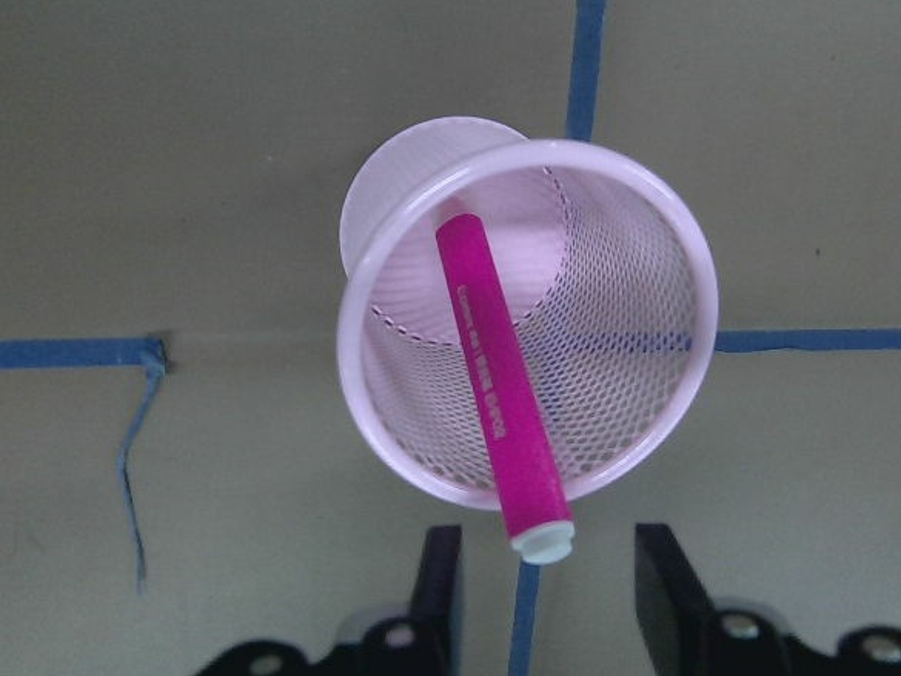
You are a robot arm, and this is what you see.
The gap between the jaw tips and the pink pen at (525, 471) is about 22 millimetres.
